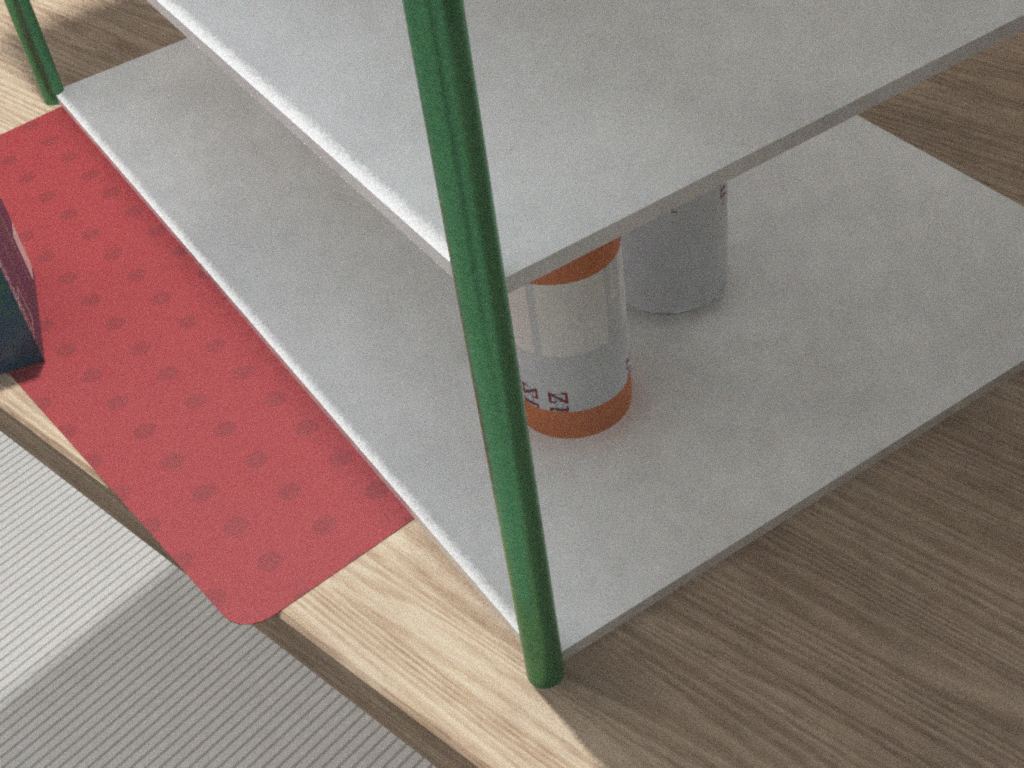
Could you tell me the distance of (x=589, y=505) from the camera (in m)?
0.515

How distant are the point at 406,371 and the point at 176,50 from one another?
346 mm

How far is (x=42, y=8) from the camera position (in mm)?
896

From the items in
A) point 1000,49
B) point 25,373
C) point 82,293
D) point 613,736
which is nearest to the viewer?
point 613,736

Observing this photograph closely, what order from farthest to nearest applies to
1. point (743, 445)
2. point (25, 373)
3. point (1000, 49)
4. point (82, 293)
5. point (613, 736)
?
point (1000, 49)
point (82, 293)
point (25, 373)
point (743, 445)
point (613, 736)

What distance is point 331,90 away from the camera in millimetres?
436

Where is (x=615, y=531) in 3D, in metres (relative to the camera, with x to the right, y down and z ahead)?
(0.039, 0.055, 0.505)

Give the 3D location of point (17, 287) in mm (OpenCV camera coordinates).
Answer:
(-224, -44, 614)

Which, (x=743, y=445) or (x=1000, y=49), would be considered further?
(x=1000, y=49)

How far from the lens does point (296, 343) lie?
605 millimetres

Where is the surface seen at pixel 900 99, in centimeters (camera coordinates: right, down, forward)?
(20.1, -14.7, 70.2)

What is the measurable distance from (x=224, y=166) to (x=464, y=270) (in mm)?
413

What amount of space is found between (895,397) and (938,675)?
127mm

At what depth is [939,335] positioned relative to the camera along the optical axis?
561 millimetres

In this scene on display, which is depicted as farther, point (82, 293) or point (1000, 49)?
point (1000, 49)

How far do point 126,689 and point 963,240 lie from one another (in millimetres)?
1288

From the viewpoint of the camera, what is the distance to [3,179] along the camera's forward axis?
2.443 ft

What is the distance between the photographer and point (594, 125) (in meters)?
0.404

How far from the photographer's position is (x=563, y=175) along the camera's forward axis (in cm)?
38.6

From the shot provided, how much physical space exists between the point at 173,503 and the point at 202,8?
0.640 ft

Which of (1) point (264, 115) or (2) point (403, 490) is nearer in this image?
(2) point (403, 490)

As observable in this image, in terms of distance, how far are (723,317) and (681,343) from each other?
0.079ft

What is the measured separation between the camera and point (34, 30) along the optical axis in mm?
769
